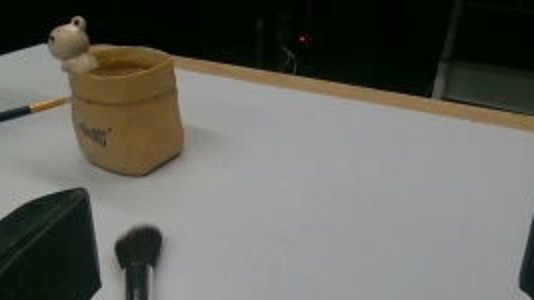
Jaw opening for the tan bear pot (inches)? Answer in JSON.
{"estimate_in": 3.0}
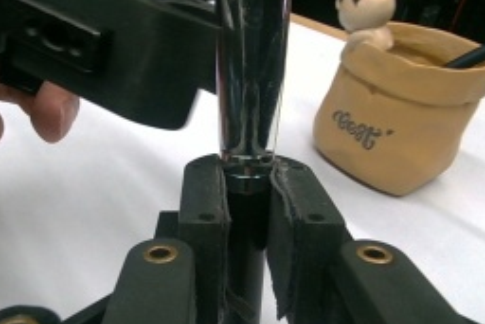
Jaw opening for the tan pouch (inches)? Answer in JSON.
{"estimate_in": 2.9}
